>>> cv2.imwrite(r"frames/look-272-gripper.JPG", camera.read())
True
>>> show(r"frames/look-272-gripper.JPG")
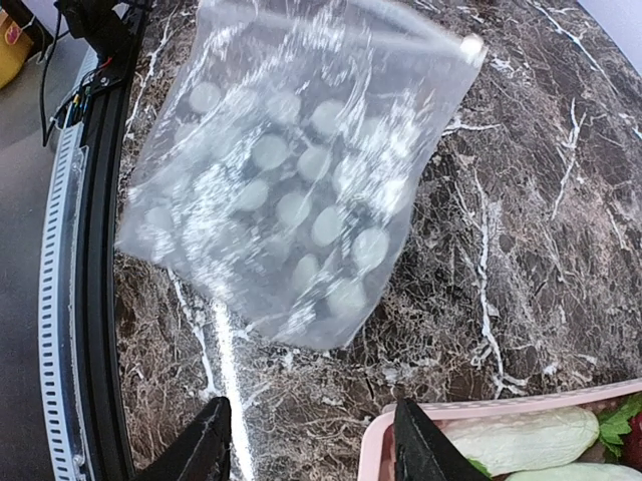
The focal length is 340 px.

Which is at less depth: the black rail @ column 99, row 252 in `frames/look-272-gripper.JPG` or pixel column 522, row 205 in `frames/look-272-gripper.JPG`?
Pixel column 522, row 205 in `frames/look-272-gripper.JPG`.
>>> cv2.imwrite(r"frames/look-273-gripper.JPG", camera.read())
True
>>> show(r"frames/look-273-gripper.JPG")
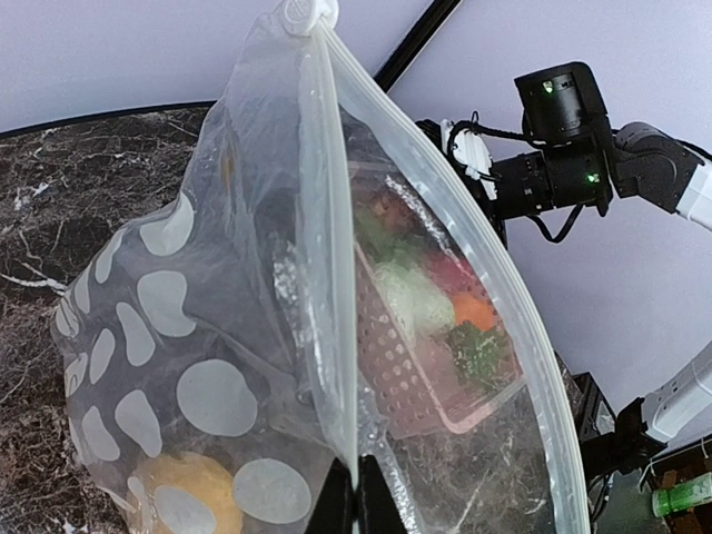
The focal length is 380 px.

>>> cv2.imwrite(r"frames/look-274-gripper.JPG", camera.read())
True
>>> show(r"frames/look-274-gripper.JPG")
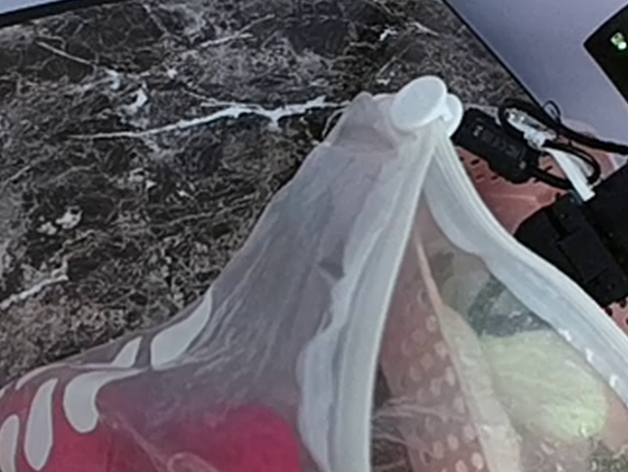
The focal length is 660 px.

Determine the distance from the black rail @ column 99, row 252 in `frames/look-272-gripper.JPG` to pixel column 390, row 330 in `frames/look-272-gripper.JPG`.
29.9 centimetres.
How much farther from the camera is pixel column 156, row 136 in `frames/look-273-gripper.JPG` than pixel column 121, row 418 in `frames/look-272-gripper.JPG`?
12.9 centimetres.
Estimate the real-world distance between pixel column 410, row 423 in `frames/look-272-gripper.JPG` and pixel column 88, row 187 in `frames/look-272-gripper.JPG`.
41.4 centimetres.
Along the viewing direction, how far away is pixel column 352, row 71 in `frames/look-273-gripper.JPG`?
9.9 centimetres.
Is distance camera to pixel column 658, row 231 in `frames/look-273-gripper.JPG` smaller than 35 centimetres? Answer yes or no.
No.
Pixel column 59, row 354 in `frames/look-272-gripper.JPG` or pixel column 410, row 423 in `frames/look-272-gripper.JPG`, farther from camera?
Pixel column 59, row 354 in `frames/look-272-gripper.JPG`.
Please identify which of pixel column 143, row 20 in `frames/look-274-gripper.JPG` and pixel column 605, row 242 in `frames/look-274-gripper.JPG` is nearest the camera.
Pixel column 605, row 242 in `frames/look-274-gripper.JPG`.
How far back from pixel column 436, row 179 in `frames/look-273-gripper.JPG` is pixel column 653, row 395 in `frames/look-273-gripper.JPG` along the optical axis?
27.0 centimetres.
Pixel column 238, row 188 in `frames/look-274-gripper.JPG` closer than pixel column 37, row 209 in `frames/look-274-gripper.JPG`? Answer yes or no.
No.
